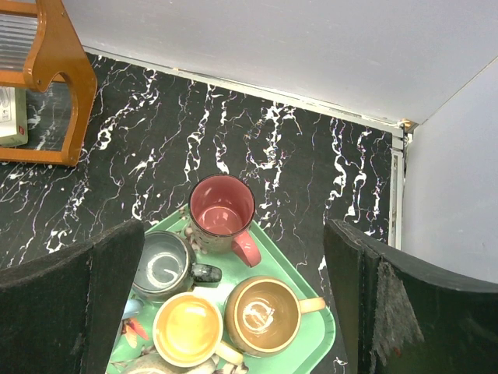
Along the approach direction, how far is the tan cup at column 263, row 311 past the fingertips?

Approx. 6.2 cm

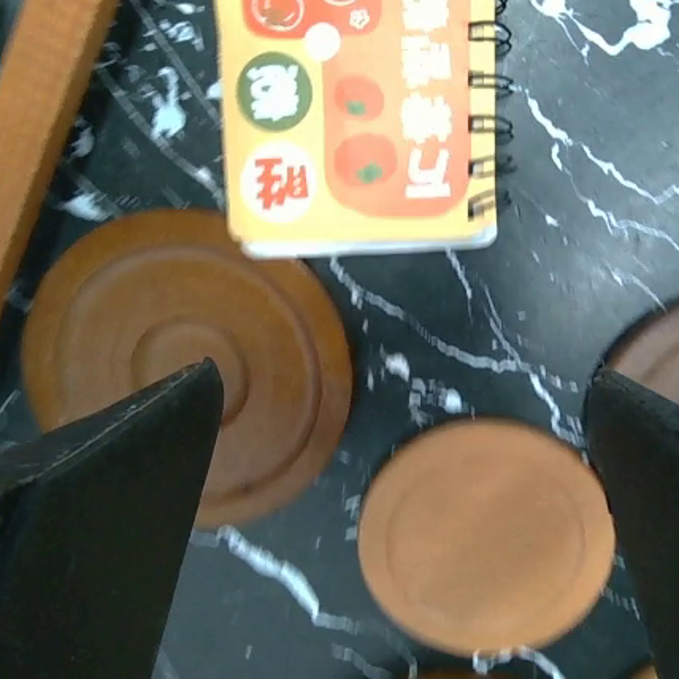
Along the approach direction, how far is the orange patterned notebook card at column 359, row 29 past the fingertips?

Approx. 9.3 cm

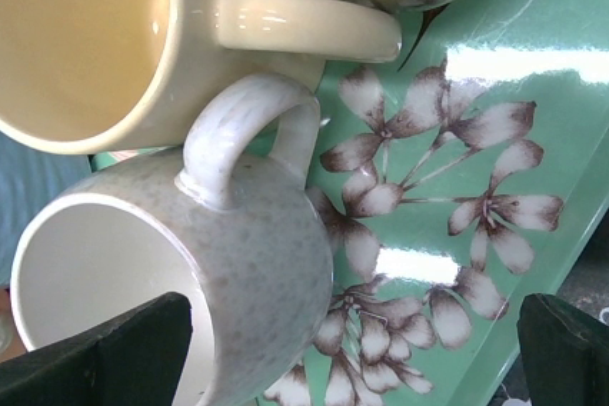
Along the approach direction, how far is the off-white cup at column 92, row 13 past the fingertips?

Approx. 10.7 cm

